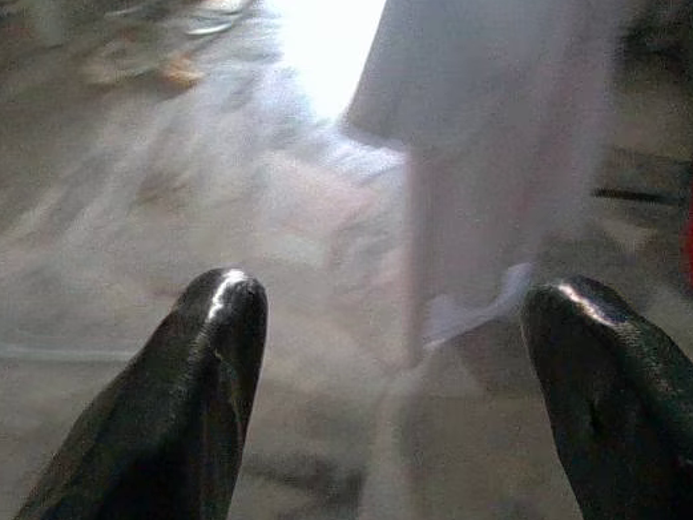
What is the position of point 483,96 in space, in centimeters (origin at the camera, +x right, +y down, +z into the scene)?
(14.6, -17.5, 57.7)

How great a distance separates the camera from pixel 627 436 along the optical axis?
0.066 meters

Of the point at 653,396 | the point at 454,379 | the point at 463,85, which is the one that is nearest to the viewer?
the point at 653,396

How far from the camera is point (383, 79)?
51.0cm

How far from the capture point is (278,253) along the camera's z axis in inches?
43.06

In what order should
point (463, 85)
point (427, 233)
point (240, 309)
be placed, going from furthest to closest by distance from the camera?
point (427, 233) > point (463, 85) > point (240, 309)

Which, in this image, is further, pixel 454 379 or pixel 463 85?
pixel 454 379

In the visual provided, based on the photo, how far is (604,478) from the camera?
0.072 meters

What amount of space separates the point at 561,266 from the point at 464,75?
2.049ft

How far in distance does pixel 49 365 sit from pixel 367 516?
0.587m

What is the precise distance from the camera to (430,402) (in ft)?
2.854

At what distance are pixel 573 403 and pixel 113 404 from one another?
0.213 ft

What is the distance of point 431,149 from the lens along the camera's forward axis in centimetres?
58.5

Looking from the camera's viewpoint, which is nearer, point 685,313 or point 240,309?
point 240,309

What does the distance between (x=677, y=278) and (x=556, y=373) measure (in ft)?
3.624

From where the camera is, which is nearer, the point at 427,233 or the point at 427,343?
the point at 427,233

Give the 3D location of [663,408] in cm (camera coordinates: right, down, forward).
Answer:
(3.7, 1.7, 6.1)

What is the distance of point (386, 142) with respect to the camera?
546 mm

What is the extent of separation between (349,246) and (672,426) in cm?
104.8

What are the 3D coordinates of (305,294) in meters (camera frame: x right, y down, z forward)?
(-0.077, 0.066, 1.019)

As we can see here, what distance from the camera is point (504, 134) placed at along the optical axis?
2.156 feet

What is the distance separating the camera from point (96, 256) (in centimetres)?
109.9

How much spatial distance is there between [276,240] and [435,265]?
44.3 cm
